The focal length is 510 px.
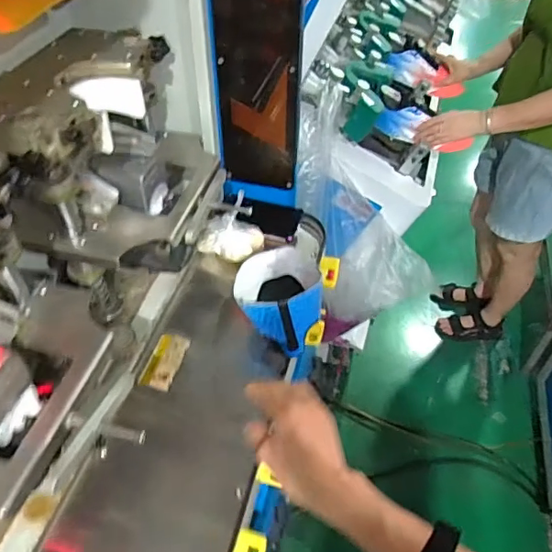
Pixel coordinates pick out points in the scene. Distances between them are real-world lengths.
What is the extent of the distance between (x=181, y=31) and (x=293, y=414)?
62.7 cm

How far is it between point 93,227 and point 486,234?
53.96 inches

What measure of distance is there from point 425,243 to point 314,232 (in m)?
1.335

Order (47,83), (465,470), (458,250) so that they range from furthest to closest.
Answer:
1. (458,250)
2. (465,470)
3. (47,83)

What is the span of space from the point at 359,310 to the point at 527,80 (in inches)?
27.24

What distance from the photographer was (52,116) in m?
0.596

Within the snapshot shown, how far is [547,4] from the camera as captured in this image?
1.155 metres

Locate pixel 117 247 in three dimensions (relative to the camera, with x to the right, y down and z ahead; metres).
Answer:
(-0.230, -0.042, 0.743)

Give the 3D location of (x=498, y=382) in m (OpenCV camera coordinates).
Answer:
(0.759, 0.364, 1.744)

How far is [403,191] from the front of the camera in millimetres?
1243

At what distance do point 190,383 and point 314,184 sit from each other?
569 mm

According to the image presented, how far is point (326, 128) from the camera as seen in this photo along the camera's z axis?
3.790 ft

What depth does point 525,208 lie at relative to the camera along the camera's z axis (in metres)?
1.365

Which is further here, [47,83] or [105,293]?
[105,293]

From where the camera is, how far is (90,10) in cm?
83.7

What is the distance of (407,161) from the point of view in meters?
1.233

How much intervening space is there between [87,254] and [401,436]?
1.202 m

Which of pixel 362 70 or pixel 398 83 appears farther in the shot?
pixel 398 83

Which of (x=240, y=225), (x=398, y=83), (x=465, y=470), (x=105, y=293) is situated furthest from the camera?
(x=465, y=470)

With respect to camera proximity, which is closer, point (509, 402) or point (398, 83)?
point (398, 83)

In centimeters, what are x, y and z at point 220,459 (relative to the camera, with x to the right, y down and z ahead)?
(-9.0, 29.8, 82.8)

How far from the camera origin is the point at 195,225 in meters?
0.748

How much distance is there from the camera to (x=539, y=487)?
4.969ft
